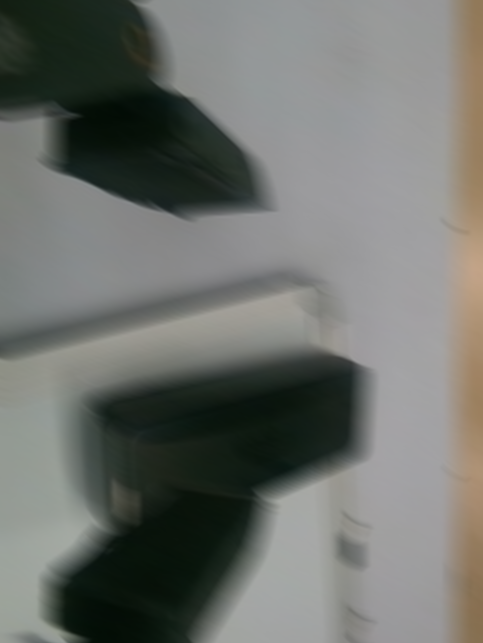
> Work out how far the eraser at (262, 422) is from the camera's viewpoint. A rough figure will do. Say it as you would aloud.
one hundred eighty-three millimetres
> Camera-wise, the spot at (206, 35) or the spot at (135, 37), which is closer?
the spot at (135, 37)
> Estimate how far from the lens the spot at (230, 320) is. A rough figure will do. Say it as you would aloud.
two hundred millimetres
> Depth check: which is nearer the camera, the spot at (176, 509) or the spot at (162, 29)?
the spot at (176, 509)
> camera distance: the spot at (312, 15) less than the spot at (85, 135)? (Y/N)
N
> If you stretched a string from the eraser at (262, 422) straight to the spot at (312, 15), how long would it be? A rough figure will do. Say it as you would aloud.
one hundred ninety-seven millimetres
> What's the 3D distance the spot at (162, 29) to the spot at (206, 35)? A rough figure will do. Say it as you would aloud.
twenty-one millimetres
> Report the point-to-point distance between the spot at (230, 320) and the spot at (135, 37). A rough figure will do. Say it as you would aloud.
one hundred forty-three millimetres
